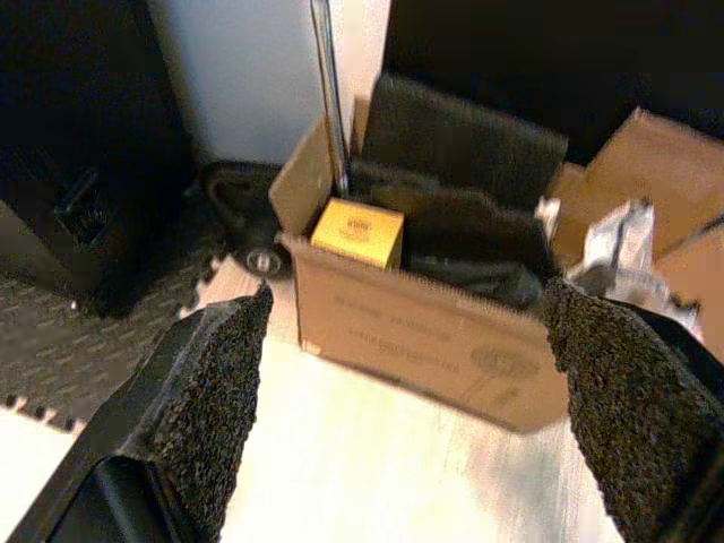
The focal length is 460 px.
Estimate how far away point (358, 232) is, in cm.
60.7
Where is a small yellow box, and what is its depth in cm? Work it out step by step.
Pixel: (356, 232)
Edge pixels: (318, 222), (401, 242)
Size in the image = √((401 − 318)² + (242 − 222)²) = 85 px
Actual size ≈ 11.3 cm
Distance = focal length × actual size ÷ size in the image = 460 × 11.3 ÷ 85 = 61.2 cm
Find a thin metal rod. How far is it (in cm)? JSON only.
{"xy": [329, 91], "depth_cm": 56.0}
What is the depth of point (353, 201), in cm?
64.8
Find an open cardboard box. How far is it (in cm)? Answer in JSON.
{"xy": [420, 329], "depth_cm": 61.1}
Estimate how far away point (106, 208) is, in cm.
73.1
